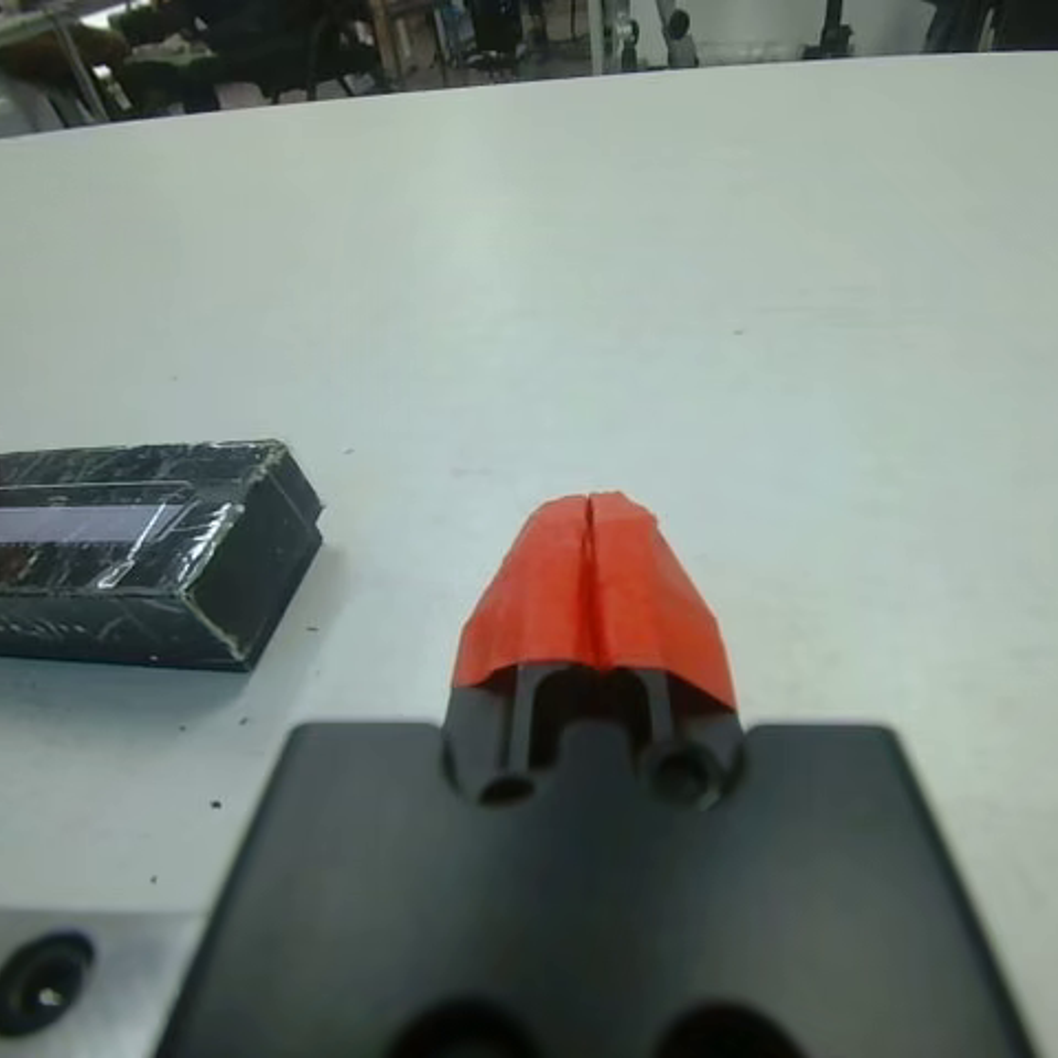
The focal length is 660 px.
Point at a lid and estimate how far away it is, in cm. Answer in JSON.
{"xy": [69, 497], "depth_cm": 16.5}
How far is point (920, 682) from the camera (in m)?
0.14
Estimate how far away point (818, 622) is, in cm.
15.3
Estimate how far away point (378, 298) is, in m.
0.30
